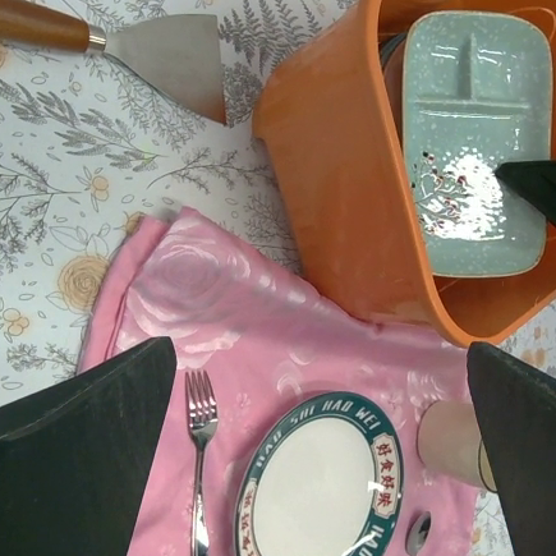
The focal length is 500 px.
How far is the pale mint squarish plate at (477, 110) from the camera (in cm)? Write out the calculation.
Physical size ≈ 22.0 cm
Edge pixels: (472, 277), (480, 12)
Size in pixels = √((480 - 472)² + (277 - 12)²) = 265 px
Distance from the camera = focal length × physical size / size in pixels = 500 × 22.0 / 265 = 41.5 cm
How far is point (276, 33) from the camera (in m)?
0.454
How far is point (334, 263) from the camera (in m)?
0.401
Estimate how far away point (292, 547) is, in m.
0.447
